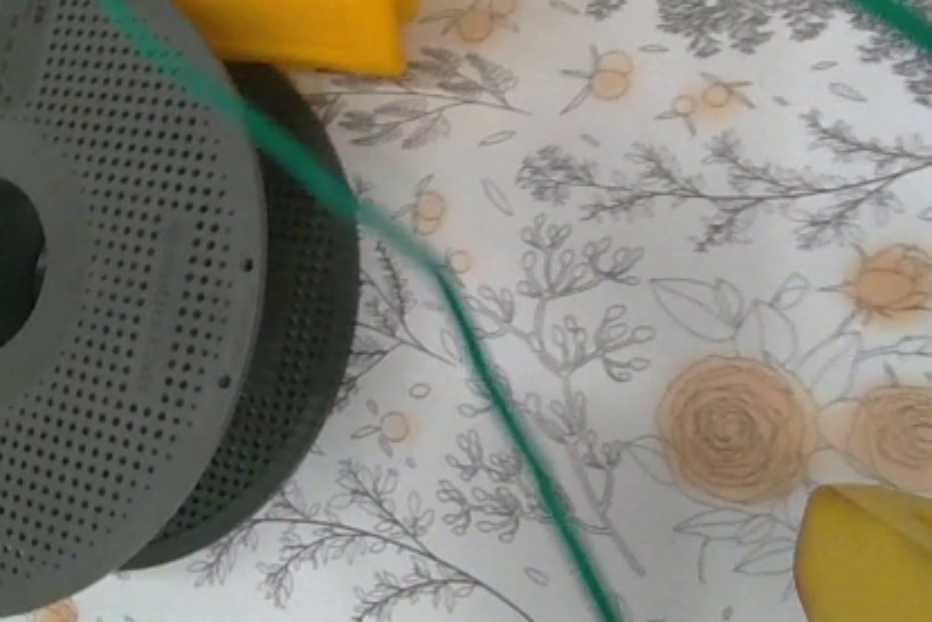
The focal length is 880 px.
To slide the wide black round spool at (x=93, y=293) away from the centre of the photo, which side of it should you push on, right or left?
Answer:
right
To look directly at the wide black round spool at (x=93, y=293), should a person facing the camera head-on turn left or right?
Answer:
right
